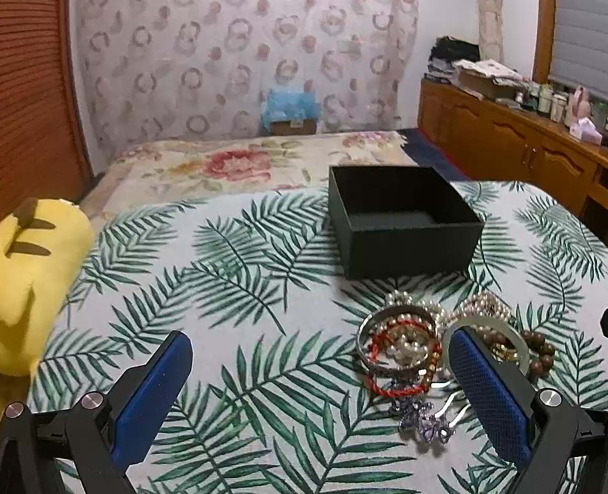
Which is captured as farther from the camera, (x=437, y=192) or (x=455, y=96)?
(x=455, y=96)

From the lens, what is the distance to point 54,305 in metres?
0.423

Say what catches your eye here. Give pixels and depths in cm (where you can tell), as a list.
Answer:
- yellow plush toy (20, 282)
- wooden cabinet (530, 153): 122.2 cm
- purple hair clip (422, 418): 17.0 cm
- floral cover (244, 163): 121.8 cm

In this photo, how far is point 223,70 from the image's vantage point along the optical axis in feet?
5.891

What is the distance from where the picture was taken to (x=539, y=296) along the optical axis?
25.4 centimetres

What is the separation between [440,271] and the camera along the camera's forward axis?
287 millimetres

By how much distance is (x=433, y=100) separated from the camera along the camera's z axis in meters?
1.958

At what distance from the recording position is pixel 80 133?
1.013 metres

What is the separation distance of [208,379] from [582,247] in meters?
0.465

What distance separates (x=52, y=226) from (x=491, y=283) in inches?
28.66

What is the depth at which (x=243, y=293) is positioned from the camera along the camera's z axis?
0.275 m

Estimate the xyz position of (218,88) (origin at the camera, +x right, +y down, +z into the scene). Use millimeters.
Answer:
(-567, -1030, 1859)

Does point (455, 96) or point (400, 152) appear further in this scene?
point (455, 96)

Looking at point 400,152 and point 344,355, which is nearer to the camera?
point 344,355

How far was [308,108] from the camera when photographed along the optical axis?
1.973 m

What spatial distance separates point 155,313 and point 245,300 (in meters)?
0.082

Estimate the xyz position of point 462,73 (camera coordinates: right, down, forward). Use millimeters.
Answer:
(963, -1069, 1585)

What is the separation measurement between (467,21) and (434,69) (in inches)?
20.98
